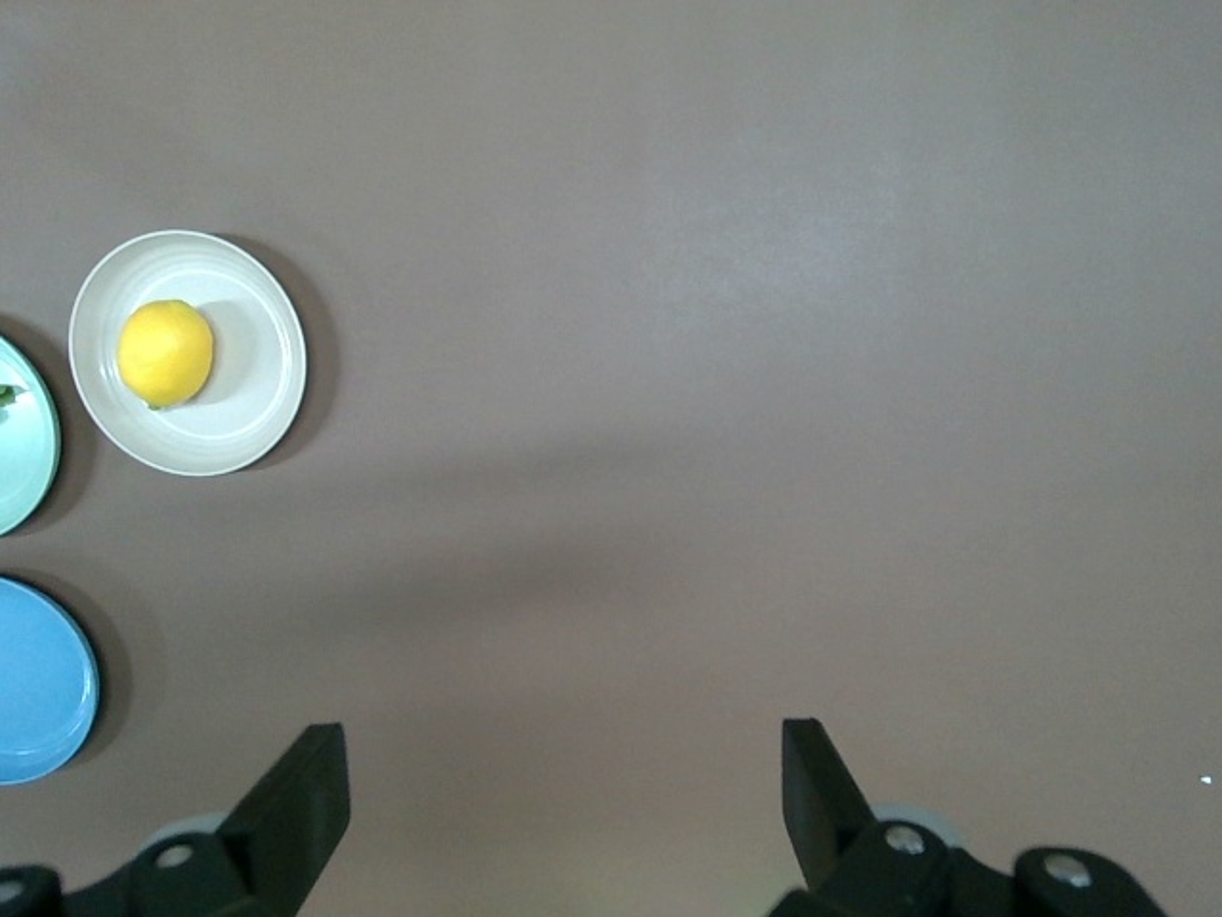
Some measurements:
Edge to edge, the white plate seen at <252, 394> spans 7.7 inches.
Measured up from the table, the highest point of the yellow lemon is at 2.6 inches.
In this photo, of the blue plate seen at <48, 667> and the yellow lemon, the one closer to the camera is the yellow lemon.
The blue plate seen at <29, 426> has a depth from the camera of 24.7 inches.
